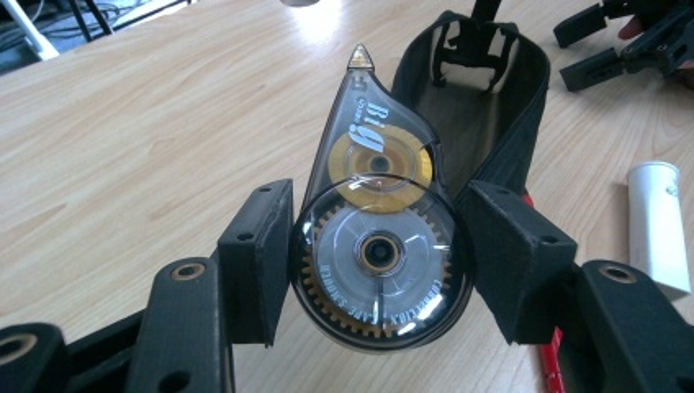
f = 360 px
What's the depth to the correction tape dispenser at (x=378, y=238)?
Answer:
3.6 inches.
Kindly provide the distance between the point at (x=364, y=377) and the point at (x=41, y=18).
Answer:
85.5 inches.
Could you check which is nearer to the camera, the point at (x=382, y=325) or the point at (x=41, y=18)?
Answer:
The point at (x=382, y=325).
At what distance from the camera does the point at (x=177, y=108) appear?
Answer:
11.7 inches.
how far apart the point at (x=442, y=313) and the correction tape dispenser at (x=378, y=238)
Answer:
1.0 inches.
